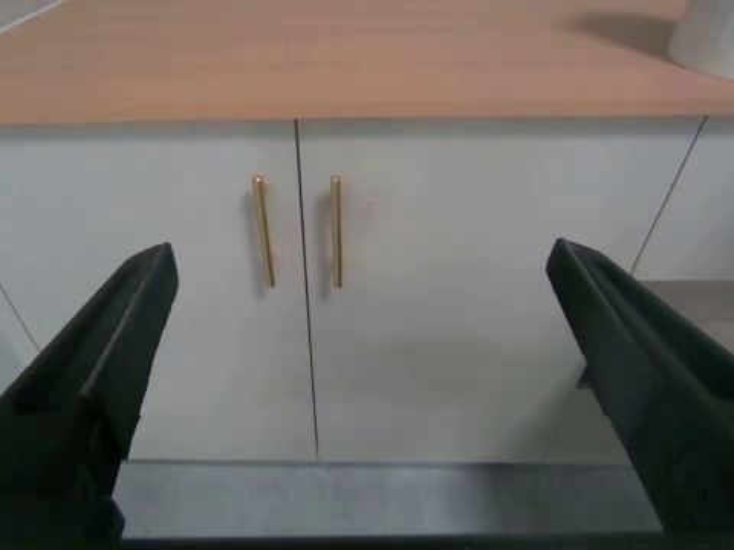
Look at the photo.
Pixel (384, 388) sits 32.1 inches from the camera.
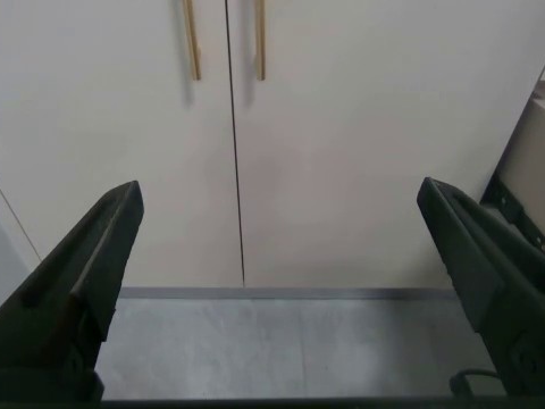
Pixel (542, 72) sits 20.5 inches from the camera.
